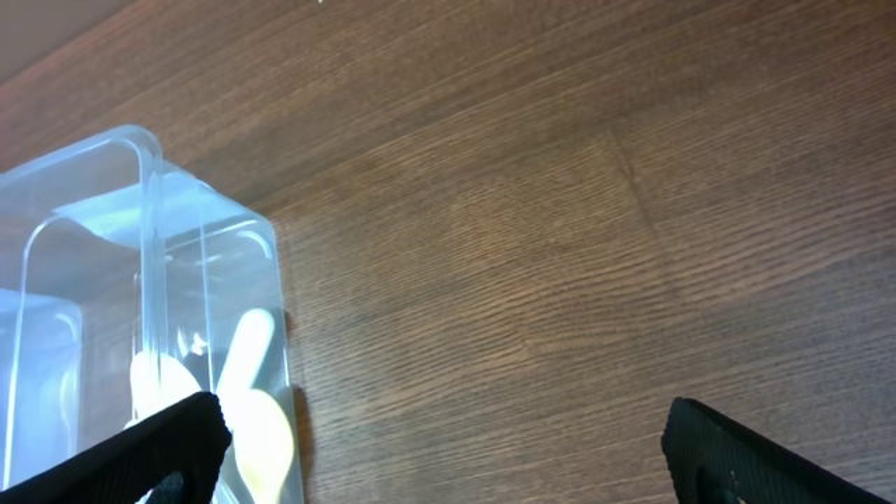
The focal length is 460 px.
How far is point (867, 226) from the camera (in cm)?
19.4
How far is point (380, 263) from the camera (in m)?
0.257
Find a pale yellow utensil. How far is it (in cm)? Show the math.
Location: (262, 433)
Endpoints: (235, 450), (292, 441)
Span in the image = sqrt((292 - 235)^2 + (450 - 441)^2) = 58 px
True span ≈ 3.2 cm
Depth = focal length * true span / span in the image = 460 * 3.2 / 58 = 25.4 cm
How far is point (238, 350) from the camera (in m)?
0.262
